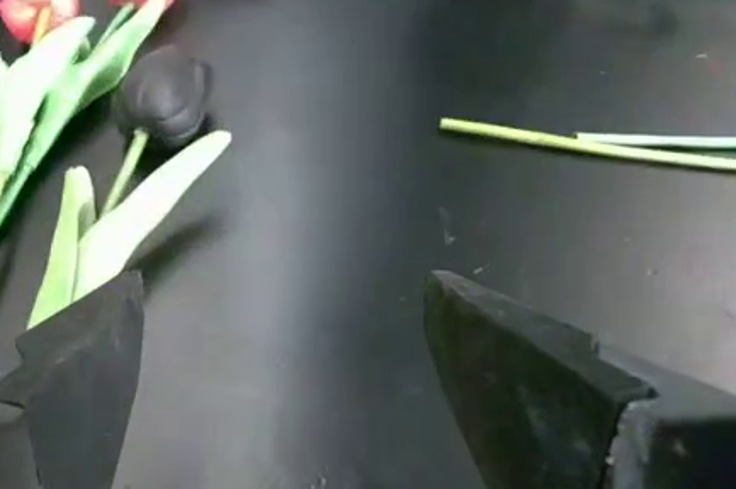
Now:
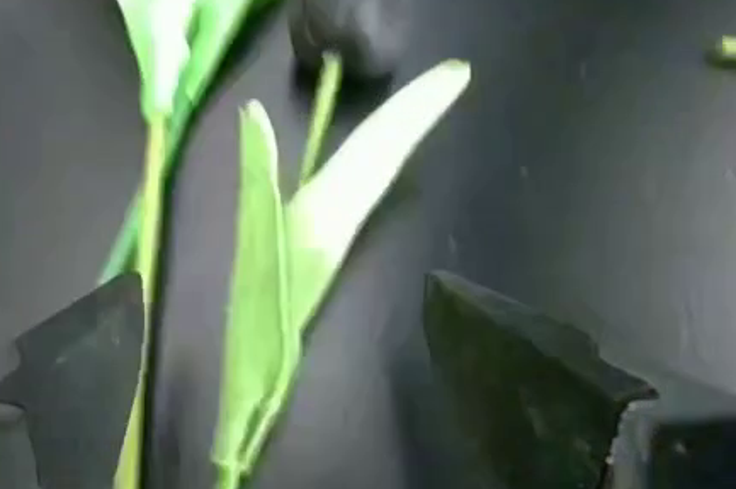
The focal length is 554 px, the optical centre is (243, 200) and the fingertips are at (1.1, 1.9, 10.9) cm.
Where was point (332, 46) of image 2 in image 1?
[139, 124]
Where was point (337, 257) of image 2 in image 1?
[115, 272]
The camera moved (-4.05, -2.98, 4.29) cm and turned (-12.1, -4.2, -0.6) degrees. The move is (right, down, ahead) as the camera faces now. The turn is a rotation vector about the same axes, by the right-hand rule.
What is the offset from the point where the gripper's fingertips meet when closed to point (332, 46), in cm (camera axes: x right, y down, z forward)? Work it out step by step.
Same point in image 1: (139, 124)
Lens distortion: small
Corrected for the turn = (139, 124) rotated by (12.1, 4.2, 0.6) degrees = (178, 0)
Parallax in x = 178 - 332 = -154 px
Pixels from centre = 178 - 243 = -65 px
Depth = (focal length * move right - pixels from centre * move ahead) / parallax = (554 * (-4.05) - (-65) * 4.29) / (-154) = (-2243.7 - (-278.85)) / (-154) = -1964.85 / (-154) = 12.8 cm
Right of the camera = (x - centre x) * depth / focal length = (332 - 243) * 12.8 / 554 = 2.1 cm
Down from the camera = (y - centre y) * depth / focal length = (46 - 200) * 12.8 / 554 = -3.6 cm
Offset = (right, down, depth) - fingertips = (2.1, -3.6, 12.8) - (1.1, 1.9, 10.9) = (1.0, -5.5, 1.9) cm
Between the fingers? no
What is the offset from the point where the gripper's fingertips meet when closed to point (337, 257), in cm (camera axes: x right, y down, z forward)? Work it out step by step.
Same point in image 1: (115, 272)
Lens distortion: small
Corrected for the turn = (115, 272) rotated by (12.1, 4.2, 0.6) degrees = (158, 153)
Parallax in x = 158 - 337 = -179 px
Pixels from centre = 158 - 243 = -85 px
Depth = (focal length * move right - pixels from centre * move ahead) / parallax = (554 * (-4.05) - (-85) * 4.29) / (-179) = (-2243.7 - (-364.65)) / (-179) = -1879.05 / (-179) = 10.5 cm
Right of the camera = (x - centre x) * depth / focal length = (337 - 243) * 10.5 / 554 = 1.8 cm
Down from the camera = (y - centre y) * depth / focal length = (257 - 200) * 10.5 / 554 = 1.1 cm
Offset = (right, down, depth) - fingertips = (1.8, 1.1, 10.5) - (1.1, 1.9, 10.9) = (0.7, -0.8, -0.4) cm
Between the fingers? yes
